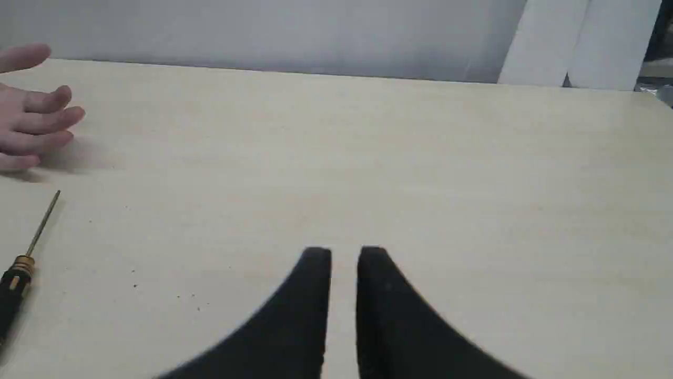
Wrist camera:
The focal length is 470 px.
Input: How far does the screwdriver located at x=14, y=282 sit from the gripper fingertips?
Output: 28.5 centimeters.
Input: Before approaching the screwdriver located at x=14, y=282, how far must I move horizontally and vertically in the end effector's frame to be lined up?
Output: Left by 21.3 centimeters; down by 10.7 centimeters.
